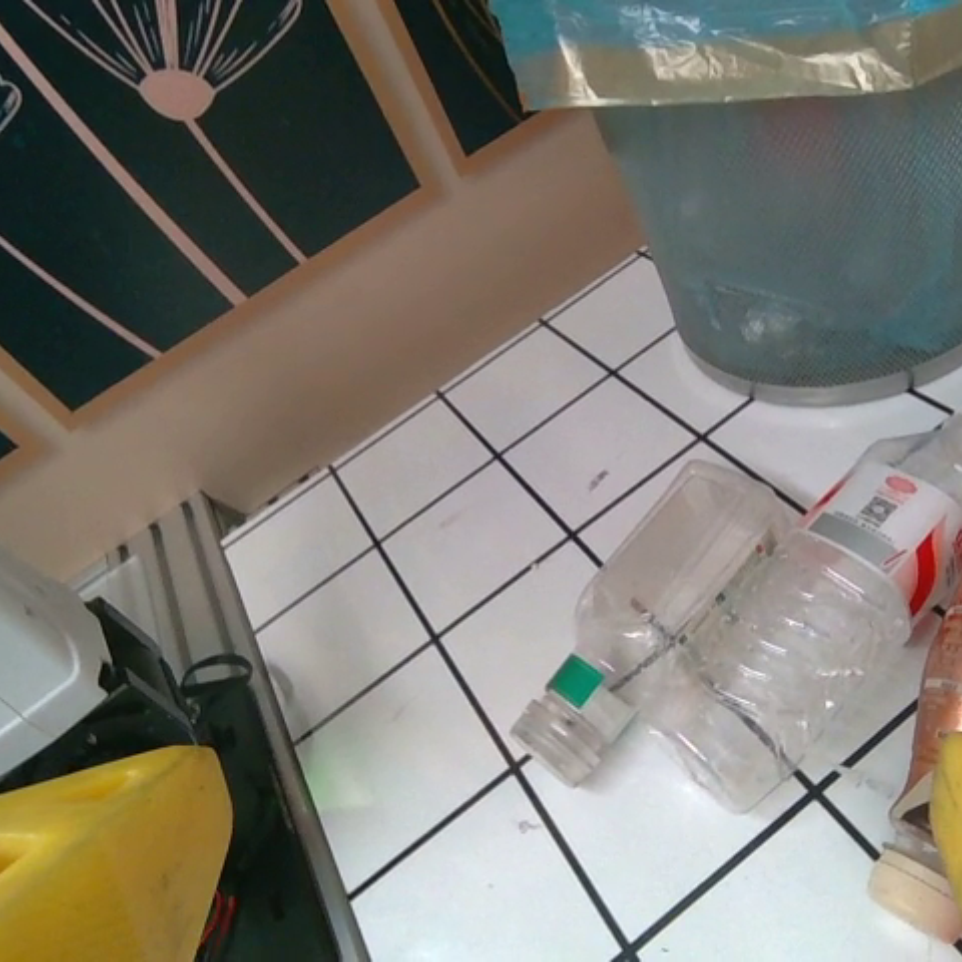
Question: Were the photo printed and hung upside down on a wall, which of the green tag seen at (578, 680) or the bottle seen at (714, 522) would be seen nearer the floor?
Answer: the bottle

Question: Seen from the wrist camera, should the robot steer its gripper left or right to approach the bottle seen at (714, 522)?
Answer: right

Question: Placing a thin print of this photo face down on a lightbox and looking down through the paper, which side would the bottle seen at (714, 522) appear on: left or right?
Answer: left

